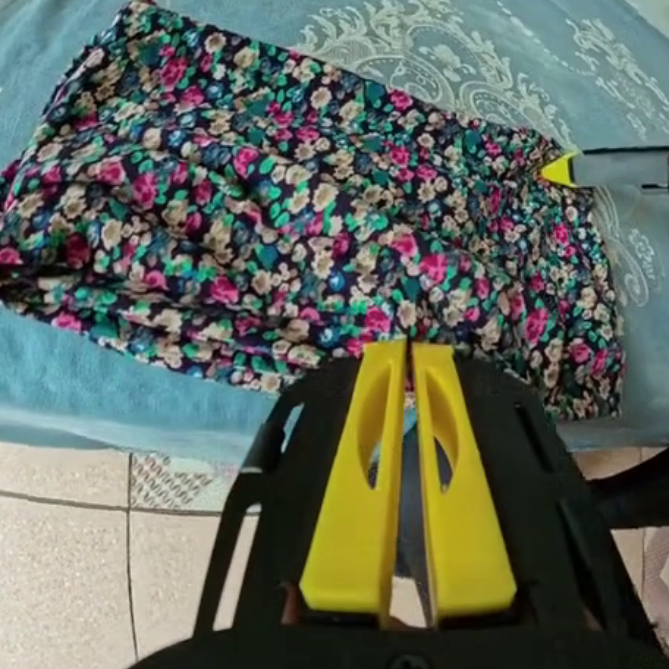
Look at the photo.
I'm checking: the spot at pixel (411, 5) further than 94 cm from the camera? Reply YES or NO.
NO
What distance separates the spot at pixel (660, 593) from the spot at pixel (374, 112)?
144.4 cm
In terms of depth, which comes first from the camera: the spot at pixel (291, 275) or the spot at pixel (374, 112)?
the spot at pixel (291, 275)
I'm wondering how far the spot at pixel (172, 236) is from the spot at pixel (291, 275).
6.6 cm
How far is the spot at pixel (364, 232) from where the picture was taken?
23.0 cm
